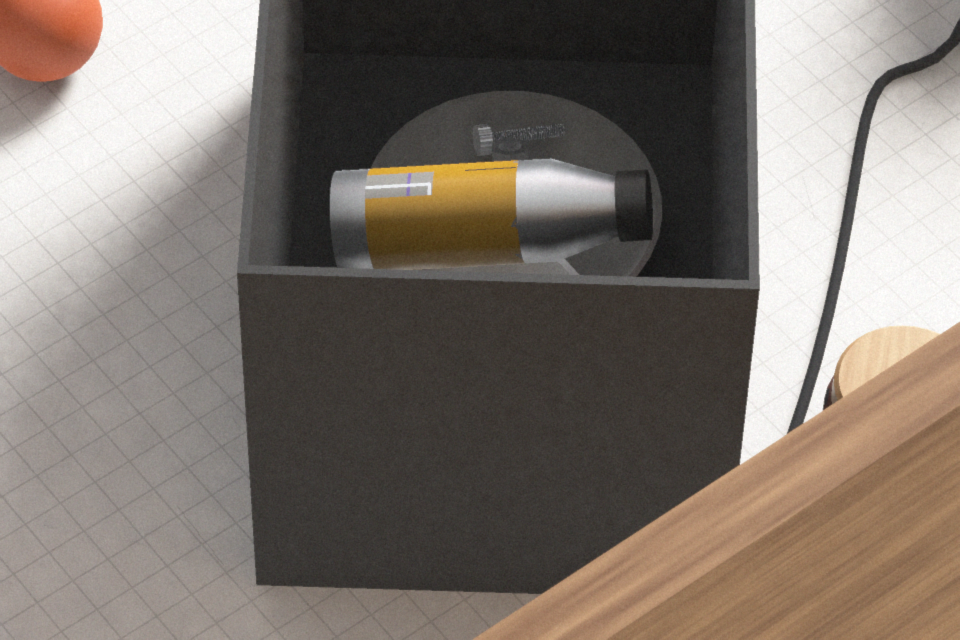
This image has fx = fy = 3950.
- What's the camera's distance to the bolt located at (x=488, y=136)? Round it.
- About 6 ft
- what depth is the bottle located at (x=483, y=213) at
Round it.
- About 5 ft
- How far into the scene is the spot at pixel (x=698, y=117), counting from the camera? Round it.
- About 6 ft
